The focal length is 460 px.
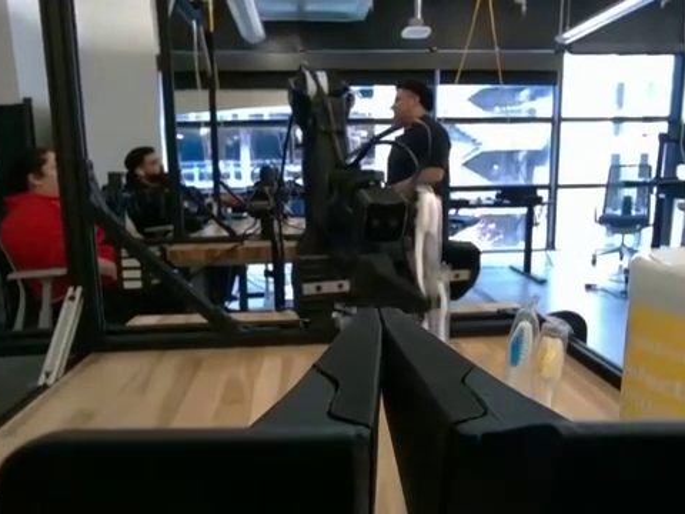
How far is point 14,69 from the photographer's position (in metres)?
3.143

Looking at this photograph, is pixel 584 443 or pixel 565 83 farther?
pixel 565 83

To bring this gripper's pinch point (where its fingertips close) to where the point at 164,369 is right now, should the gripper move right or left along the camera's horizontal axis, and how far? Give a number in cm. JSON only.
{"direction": "left", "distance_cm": 26.1}

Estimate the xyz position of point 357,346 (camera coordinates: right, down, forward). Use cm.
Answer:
(0.3, 1.6, 8.3)

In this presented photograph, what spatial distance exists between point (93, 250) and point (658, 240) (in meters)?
4.419

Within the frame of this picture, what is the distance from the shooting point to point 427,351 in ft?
0.268

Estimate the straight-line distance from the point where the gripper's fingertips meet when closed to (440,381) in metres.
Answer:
0.039

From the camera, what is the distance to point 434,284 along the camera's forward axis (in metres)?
0.395

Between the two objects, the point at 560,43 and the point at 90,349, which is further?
the point at 560,43

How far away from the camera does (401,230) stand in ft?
1.474

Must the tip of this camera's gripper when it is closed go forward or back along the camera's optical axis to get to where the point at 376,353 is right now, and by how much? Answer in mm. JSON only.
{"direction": "back", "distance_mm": 28}

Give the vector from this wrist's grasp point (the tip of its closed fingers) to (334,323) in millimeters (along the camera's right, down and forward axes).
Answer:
(-23, 89, 639)

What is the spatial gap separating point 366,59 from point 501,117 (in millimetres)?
1460

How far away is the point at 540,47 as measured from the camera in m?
4.417

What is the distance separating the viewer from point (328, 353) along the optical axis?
8.1 centimetres

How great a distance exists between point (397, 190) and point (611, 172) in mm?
5032

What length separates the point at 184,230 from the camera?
1.926 meters

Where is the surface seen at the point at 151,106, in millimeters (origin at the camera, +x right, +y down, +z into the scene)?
(-1484, -1172, 3597)

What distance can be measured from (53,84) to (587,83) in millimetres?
5014

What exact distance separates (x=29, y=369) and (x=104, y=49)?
142.90 inches

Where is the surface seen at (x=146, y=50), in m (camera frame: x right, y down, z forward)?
(-1.511, -1.588, 3.544)

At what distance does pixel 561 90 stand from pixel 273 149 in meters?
2.879

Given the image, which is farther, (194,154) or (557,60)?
(557,60)

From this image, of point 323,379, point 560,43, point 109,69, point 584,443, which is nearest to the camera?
point 584,443

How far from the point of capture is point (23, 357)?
706mm

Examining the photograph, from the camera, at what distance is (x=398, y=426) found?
89 mm

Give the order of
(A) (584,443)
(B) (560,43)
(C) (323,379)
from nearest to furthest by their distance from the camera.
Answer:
1. (A) (584,443)
2. (C) (323,379)
3. (B) (560,43)
